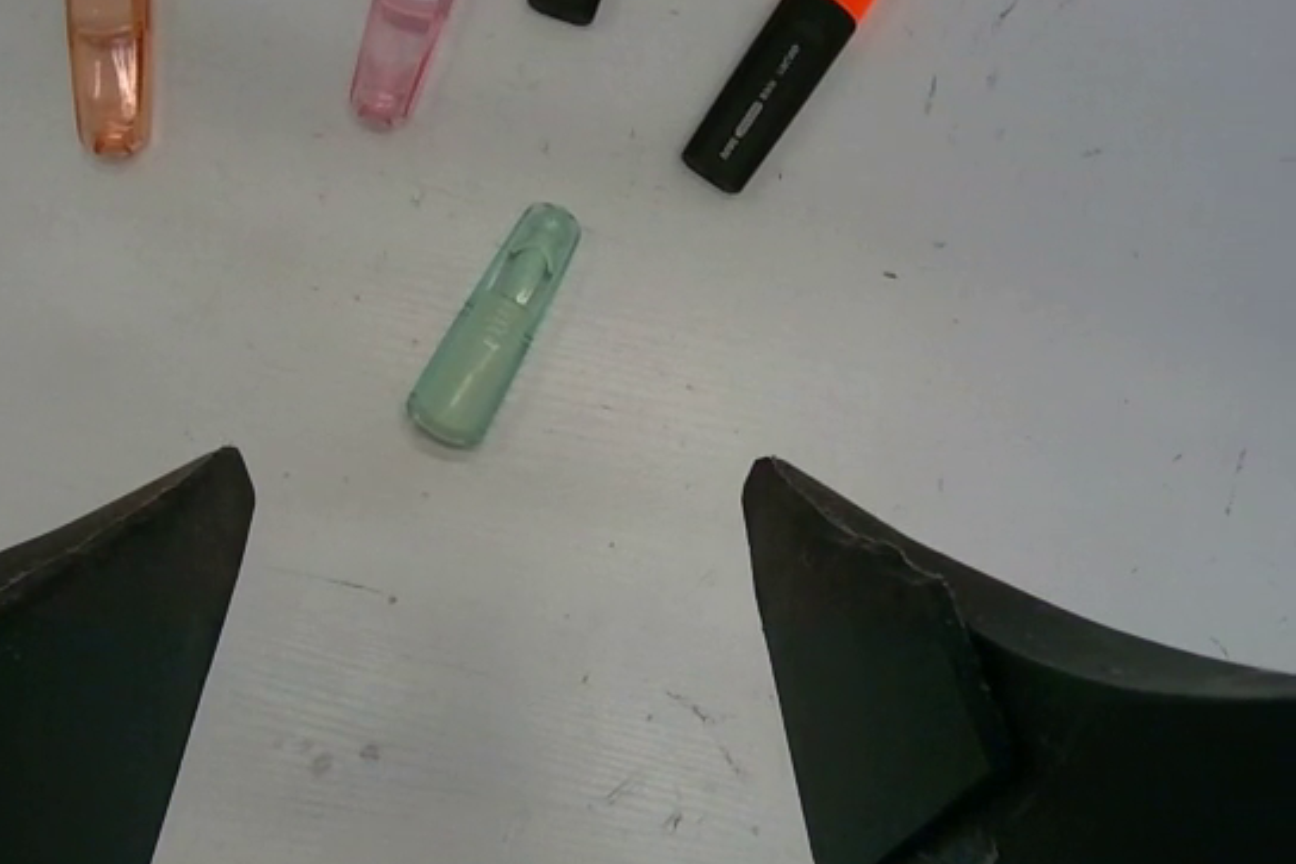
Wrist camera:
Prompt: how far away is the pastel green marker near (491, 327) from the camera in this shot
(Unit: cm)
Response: Approximately 29.8 centimeters.

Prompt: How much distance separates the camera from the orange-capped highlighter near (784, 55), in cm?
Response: Approximately 31.4 centimeters.

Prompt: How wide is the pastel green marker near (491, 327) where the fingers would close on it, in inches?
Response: Approximately 1.0 inches.

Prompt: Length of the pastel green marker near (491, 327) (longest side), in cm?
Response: Approximately 8.5 centimeters.

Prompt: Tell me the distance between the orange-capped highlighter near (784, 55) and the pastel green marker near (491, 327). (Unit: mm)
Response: Approximately 136 millimeters.

